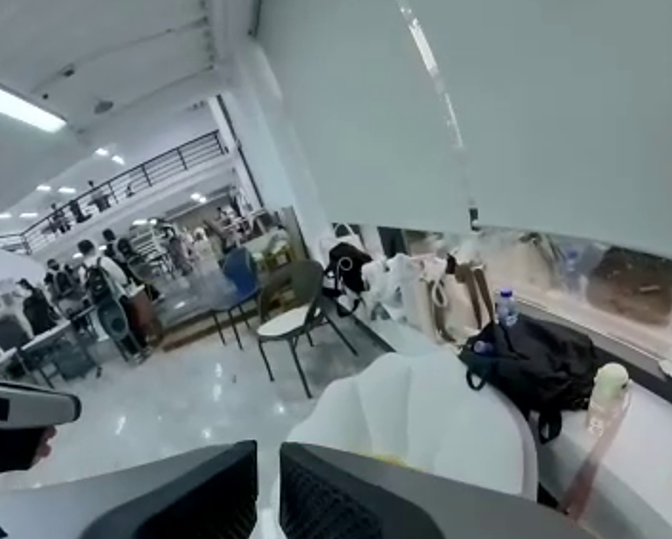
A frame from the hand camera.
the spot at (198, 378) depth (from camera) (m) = 2.04
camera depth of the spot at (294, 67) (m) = 1.82
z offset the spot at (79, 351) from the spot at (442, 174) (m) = 1.49
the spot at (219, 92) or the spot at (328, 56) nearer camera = spot at (328, 56)
